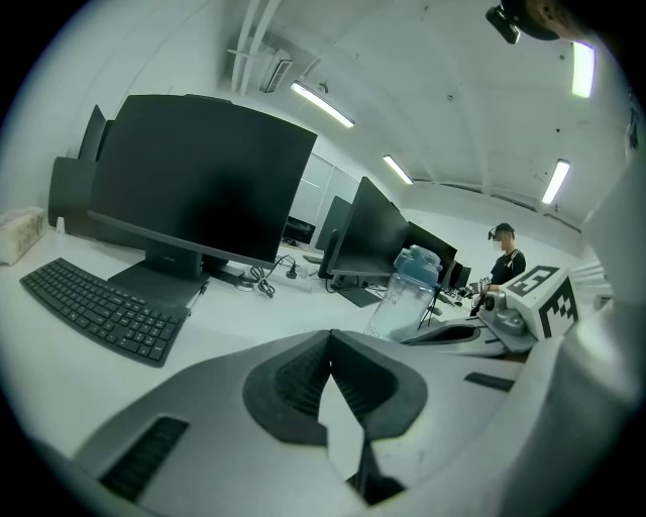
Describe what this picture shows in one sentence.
A fisheye view past a gripper's jaws shows a white desk with computer monitors, a keyboard and a clear bottle, with a person in a dark cap standing in the background of a white room.
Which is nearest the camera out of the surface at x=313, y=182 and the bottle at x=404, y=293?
bottle at x=404, y=293
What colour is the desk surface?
White
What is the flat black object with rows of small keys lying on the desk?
A computer keyboard
